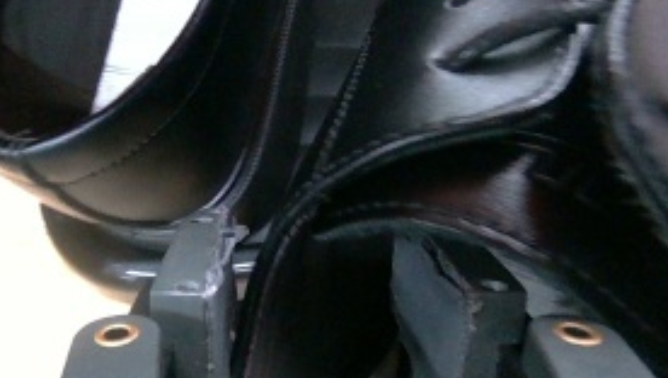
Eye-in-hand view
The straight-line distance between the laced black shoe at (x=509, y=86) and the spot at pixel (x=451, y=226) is 1 inch.
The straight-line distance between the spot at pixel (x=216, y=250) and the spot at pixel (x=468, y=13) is 2 inches.
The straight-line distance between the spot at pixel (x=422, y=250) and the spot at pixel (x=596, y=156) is 1 inch.
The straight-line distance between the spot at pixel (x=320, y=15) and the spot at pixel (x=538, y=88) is 5 inches.
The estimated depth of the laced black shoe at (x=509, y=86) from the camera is 3 inches.
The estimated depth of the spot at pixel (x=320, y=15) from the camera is 7 inches.
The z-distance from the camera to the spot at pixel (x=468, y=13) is 4 inches.
